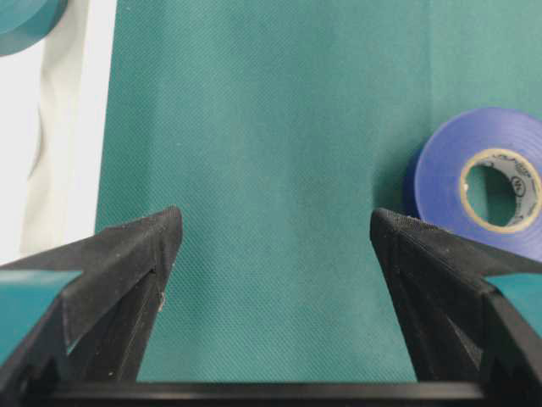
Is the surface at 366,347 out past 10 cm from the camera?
Yes

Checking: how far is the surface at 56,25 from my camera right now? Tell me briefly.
From the lens, the surface at 56,25 is about 25.0 cm away.

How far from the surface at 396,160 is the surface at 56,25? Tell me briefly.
Between the surface at 56,25 and the surface at 396,160, the distance is 17.0 cm.

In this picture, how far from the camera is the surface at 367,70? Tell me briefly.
The camera is separated from the surface at 367,70 by 25.7 cm.

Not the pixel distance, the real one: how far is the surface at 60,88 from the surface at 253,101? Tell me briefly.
The surface at 253,101 lies at a distance from the surface at 60,88 of about 8.8 cm.

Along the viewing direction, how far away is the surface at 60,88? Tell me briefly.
The depth of the surface at 60,88 is 24.4 cm.

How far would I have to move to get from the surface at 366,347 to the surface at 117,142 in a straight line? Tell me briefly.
Measured point to point, the surface at 366,347 and the surface at 117,142 are 14.1 cm apart.

